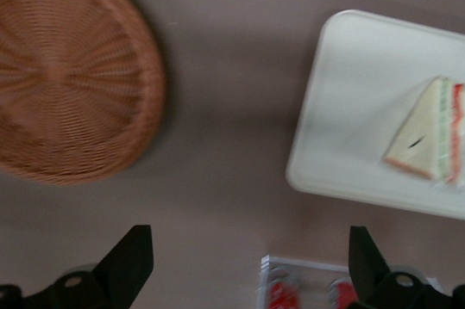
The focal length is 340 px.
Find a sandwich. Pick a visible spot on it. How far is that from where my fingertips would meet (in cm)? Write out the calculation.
Where the fingertips would meet: pixel (253, 230), depth ≈ 16.3 cm
Sandwich: pixel (430, 132), depth ≈ 42.9 cm
Forward = object depth - fingertip depth = 42.9 - 16.3 = 26.6 cm
Right of the fingertips ≈ 20.7 cm
Down from the fingertips ≈ -4.0 cm
Distance = sqrt(forward^2 + right^2 + down^2) = sqrt(26.6^2 + 20.7^2 + (-4.0)^2) = 33.9 cm
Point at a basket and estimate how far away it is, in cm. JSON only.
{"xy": [70, 68], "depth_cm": 43.4}
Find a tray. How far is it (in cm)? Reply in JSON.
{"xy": [361, 84], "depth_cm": 44.8}
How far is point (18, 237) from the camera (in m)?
0.54
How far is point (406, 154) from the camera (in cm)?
45.3
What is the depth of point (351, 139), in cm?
47.6
